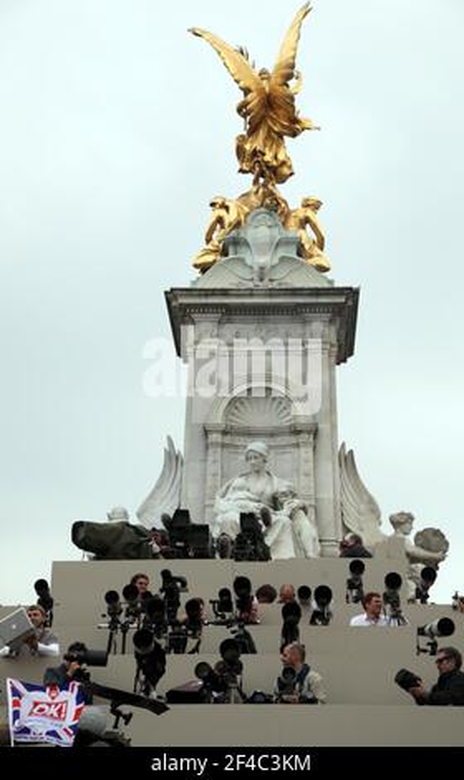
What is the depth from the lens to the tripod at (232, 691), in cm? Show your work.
Edges: (232, 678), (232, 703)
True size across the line of sight ≈ 25.5 cm
Size in the image = 703 - 678 = 25 px
Focal length ≈ 1370 px
Distance from the camera = focal length × true size / size in the image = 1370 × 25.5 / 25 = 1397.4 cm
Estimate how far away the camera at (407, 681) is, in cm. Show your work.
Edges: (397, 671), (420, 687)
True size across the line of sight ≈ 27.0 cm
Size in the image = √((420 - 397)² + (687 - 671)²) = 28 px
Distance from the camera = focal length × true size / size in the image = 1370 × 27.0 / 28 = 1321.1 cm
